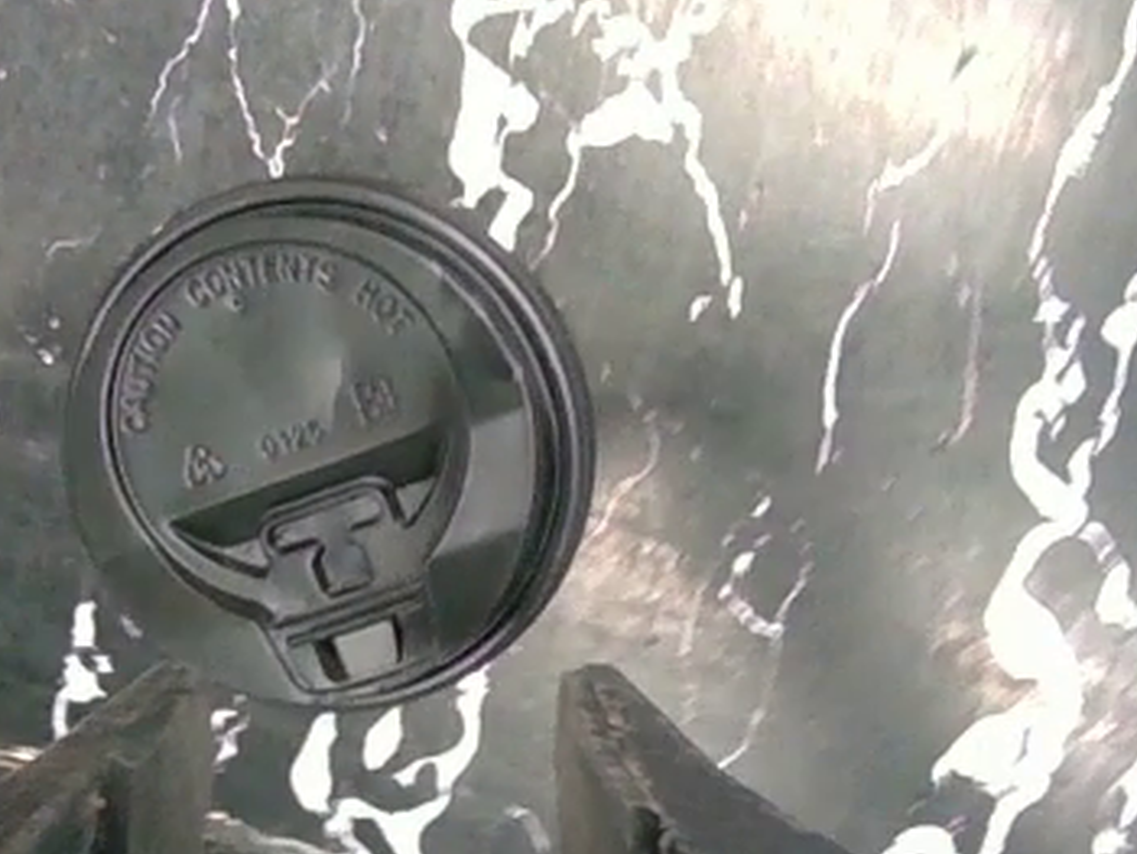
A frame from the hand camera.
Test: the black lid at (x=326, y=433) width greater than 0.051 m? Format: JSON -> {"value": true}
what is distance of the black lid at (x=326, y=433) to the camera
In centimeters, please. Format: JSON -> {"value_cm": 22.4}
